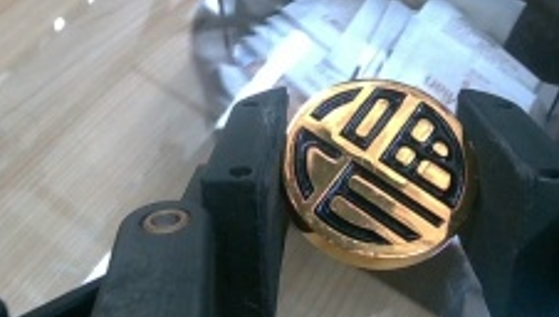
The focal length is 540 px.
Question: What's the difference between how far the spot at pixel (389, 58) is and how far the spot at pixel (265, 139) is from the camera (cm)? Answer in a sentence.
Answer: How much farther the spot at pixel (389, 58) is than the spot at pixel (265, 139) from the camera: 11.7 centimeters.

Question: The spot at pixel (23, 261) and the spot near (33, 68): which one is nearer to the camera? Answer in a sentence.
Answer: Between the spot at pixel (23, 261) and the spot near (33, 68), the one more in the foreground is the spot at pixel (23, 261).

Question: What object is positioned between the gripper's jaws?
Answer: A round, shiny gold object with a raised black-and-gold design is between the jaws.

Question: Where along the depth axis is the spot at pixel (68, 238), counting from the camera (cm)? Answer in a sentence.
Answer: In camera coordinates, the spot at pixel (68, 238) has a depth of 21.5 centimeters.

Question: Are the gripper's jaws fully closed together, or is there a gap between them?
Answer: There is a gap between the jaws, so the gripper is at least partly open.

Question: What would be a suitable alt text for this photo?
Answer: A black robotic gripper with a round gold and black emblem-like object between its jaws, above a light wood-grain surface with pale papery items behind.

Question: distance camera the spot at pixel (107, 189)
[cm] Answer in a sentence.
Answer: The z-distance from the camera to the spot at pixel (107, 189) is 22.5 centimeters.

